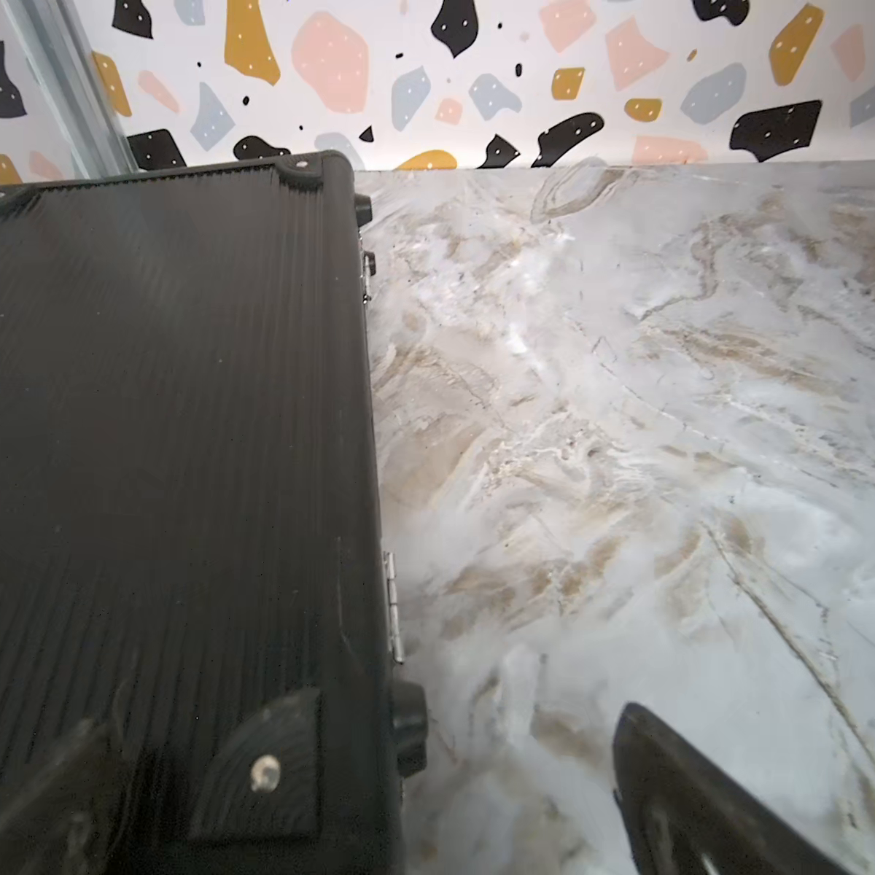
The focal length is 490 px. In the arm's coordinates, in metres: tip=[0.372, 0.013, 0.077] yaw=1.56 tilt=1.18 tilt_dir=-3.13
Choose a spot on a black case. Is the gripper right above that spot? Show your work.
Black case: at (54, 454)
Going straight down, the gripper lands at: (366, 734)
Error right in the picture ≈ -0.096 m
Error up in the picture ≈ 0.074 m
Picture right, in the arm's axes = (cos(yaw), sin(yaw)) = (cos(1.56), sin(1.56)) = (0.011, 1.000)
Picture up, in the arm's axes = (-sin(yaw), cos(yaw)) = (-1.000, 0.011)
Move = error right · picture right + error up · picture up = -0.096 · (0.011, 1.000) + 0.074 · (-1.000, 0.011) = (-0.075, -0.095) m
New position = tip + move = (0.372, 0.013) + (-0.075, -0.095) = (0.297, -0.082) m
Distance to move = √((-0.075)² + (-0.095)²) = 0.121 m
Lined up (within 0.02 m)? 0.121 ≥ 0.02, so no
